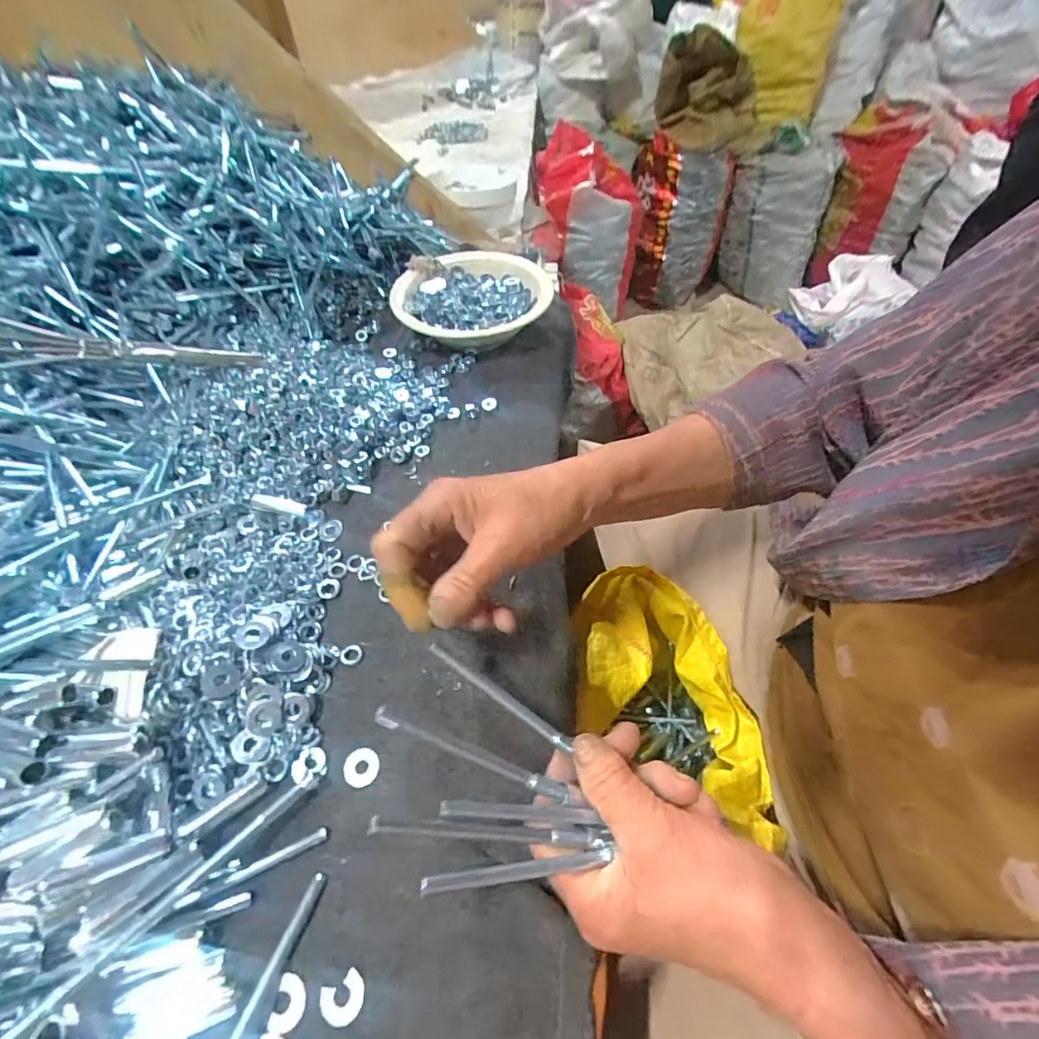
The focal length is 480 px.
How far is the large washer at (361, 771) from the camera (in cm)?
27.0
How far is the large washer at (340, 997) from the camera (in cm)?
21.0
